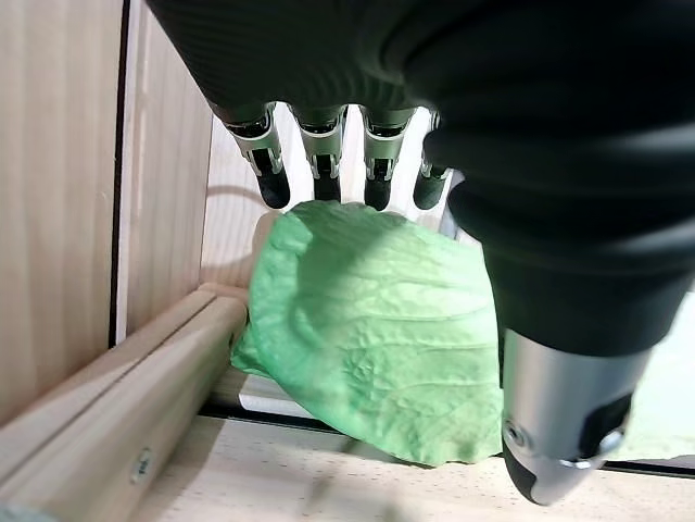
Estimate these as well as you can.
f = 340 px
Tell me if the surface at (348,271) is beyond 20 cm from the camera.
No.
